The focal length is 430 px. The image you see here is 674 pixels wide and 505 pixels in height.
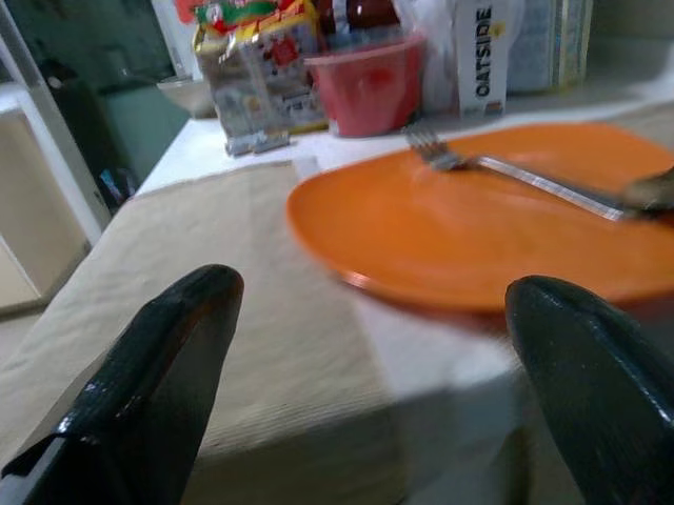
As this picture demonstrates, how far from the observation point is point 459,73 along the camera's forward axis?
422 millimetres

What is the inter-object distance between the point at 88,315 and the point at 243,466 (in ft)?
0.470

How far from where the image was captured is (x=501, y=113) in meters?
0.438

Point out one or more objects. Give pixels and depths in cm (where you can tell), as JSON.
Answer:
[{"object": "beige cloth", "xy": [272, 305], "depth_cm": 21.4}, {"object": "fork", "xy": [539, 182], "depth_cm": 25.7}, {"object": "red tub", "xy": [369, 95], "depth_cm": 42.8}, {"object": "orange plate", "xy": [442, 225]}]

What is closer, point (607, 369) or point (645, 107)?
point (607, 369)

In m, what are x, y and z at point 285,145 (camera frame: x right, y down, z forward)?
(-0.061, -0.120, 0.485)

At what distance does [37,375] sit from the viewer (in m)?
0.200

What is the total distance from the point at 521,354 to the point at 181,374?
70 mm

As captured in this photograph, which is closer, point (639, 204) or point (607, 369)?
point (607, 369)

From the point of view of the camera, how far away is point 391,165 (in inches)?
12.85

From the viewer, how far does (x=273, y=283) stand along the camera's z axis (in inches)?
9.11

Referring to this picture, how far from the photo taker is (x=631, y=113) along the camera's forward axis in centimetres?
36.2

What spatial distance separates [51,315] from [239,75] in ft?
1.140

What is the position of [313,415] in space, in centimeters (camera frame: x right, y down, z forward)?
(-0.9, 5.8, 15.3)

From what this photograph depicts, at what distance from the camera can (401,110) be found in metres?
0.443

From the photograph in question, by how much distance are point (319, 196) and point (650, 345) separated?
0.238 metres

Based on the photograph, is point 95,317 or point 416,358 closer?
point 416,358

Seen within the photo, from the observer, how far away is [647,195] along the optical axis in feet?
0.669
